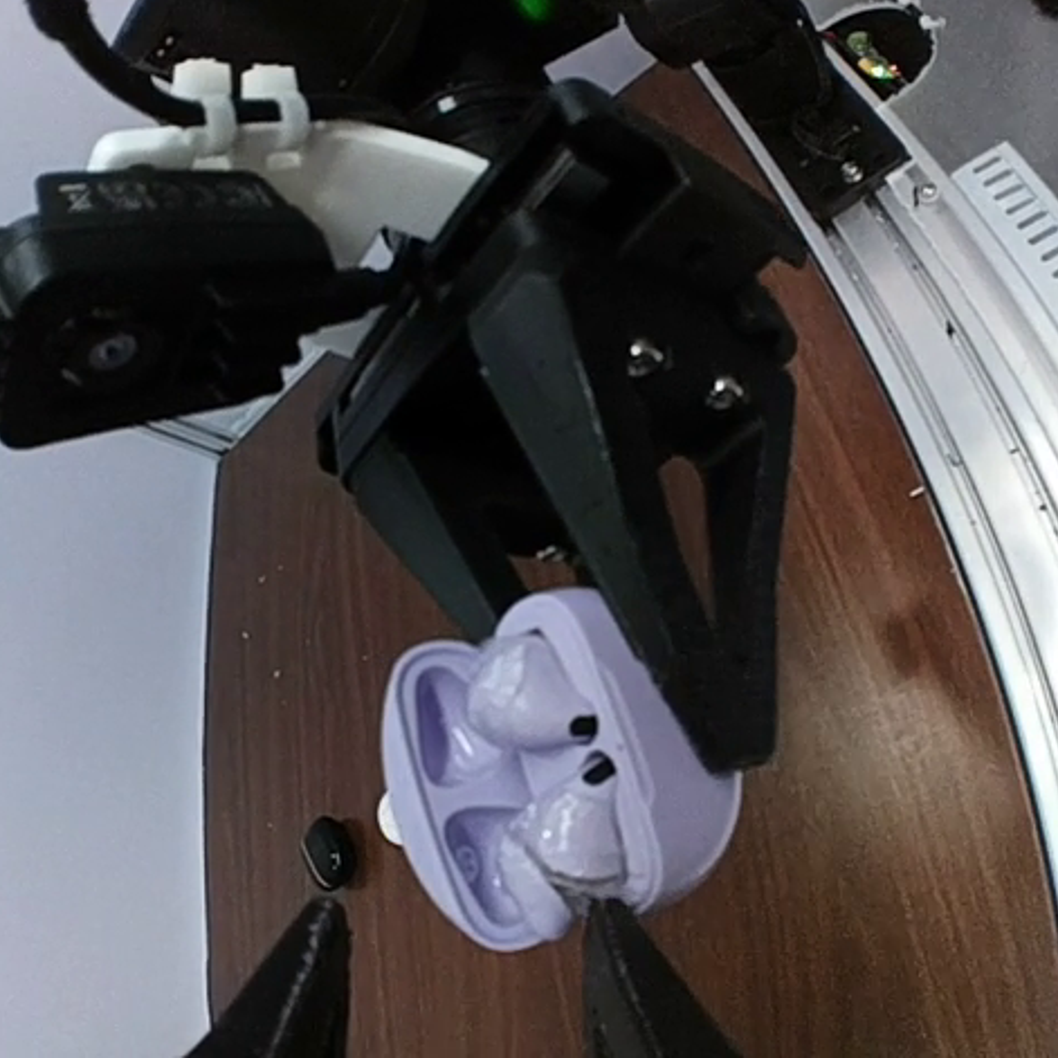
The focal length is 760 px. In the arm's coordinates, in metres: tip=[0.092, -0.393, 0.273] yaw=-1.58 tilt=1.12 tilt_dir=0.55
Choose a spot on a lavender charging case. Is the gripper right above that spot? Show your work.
Lavender charging case: at (454, 787)
Where the gripper would land: (483, 933)
Offset right in the picture ≈ -0.004 m
Offset up in the picture ≈ 0.021 m
Picture right, in the arm's axes = (cos(yaw), sin(yaw)) = (cos(-1.58), sin(-1.58)) = (-0.009, -1.000)
Picture up, in the arm's axes = (-sin(yaw), cos(yaw)) = (1.000, -0.009)
Move = offset right × picture right + offset up × picture up = -0.004 × (-0.009, -1.000) + 0.021 × (1.000, -0.009) = (0.021, 0.004) m
Target = tip + move = (0.092, -0.393) + (0.021, 0.004) = (0.113, -0.389) m
Distance to move = √(0.021² + 0.004²) = 0.021 m
Lined up (within 0.02 m)? 0.021 ≥ 0.02, so no
